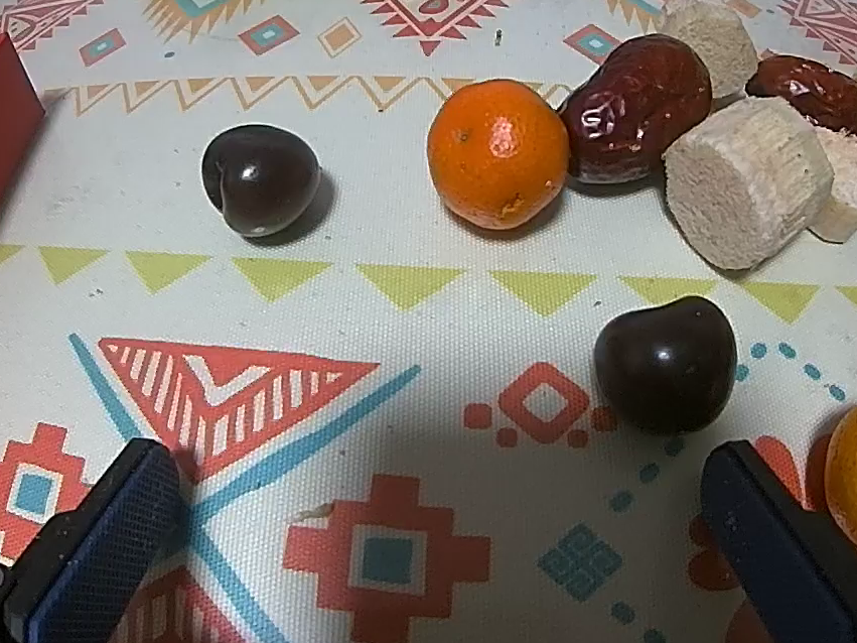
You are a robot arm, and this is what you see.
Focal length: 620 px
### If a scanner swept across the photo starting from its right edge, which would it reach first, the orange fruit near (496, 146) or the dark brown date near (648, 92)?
the dark brown date

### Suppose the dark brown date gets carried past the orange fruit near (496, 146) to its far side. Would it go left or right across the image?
left

